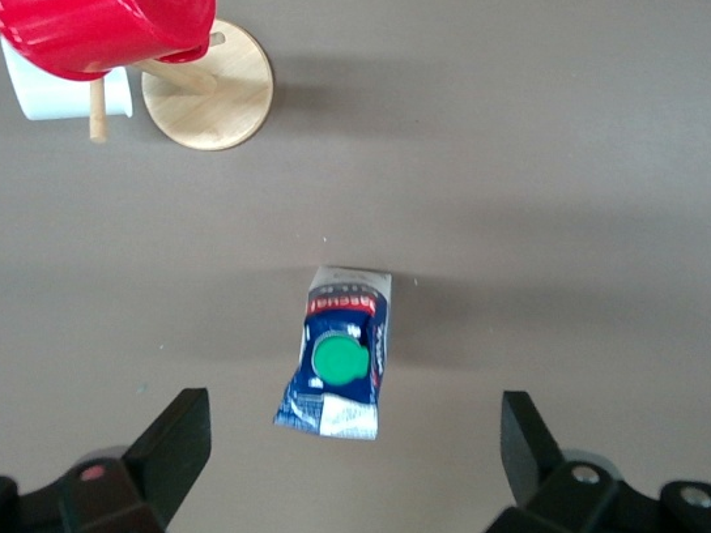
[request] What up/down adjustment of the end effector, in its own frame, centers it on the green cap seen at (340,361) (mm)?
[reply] down by 38 millimeters
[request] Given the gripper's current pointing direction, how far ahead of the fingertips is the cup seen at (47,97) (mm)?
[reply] 188 millimeters
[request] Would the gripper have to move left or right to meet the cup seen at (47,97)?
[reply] left
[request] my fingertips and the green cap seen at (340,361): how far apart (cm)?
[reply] 17.0 centimeters
